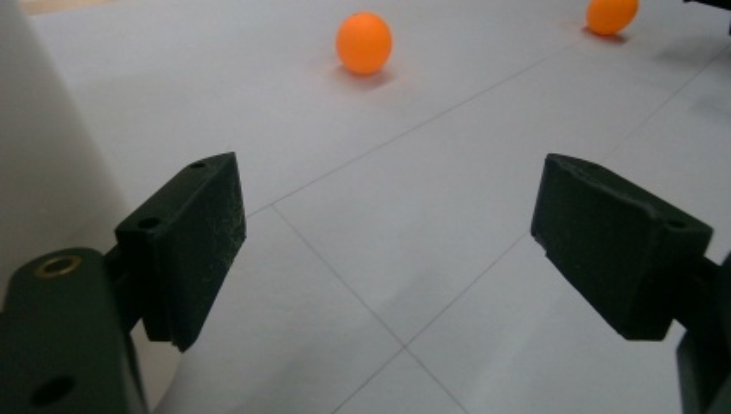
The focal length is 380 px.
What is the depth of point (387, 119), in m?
0.237
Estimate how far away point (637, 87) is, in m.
0.292
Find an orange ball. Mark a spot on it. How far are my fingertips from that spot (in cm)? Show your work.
Where the fingertips would meet: pixel (381, 191), depth: about 10.8 cm
Orange ball: pixel (364, 33), depth: about 24.8 cm
Ahead = object depth - fingertip depth = 24.8 - 10.8 = 14.0 cm
Right of the fingertips: about -0.5 cm
Down from the fingertips: about -11.1 cm
Straight-line distance = sqrt(ahead^2 + right^2 + down^2) = sqrt(14.0^2 + (-0.5)^2 + (-11.1)^2) = 17.9 cm
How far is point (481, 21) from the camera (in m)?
0.361
